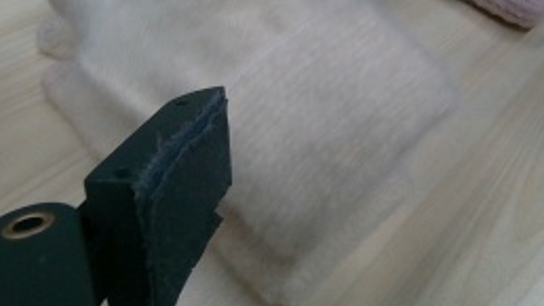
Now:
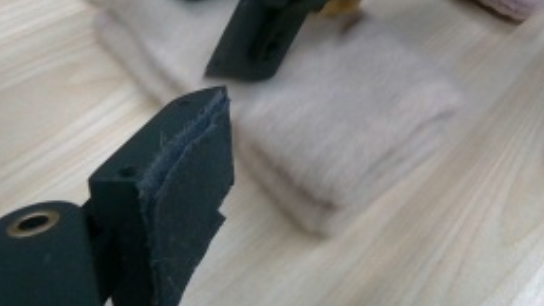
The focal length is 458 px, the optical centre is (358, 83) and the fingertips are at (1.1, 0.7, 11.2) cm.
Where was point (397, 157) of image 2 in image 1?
[403, 154]
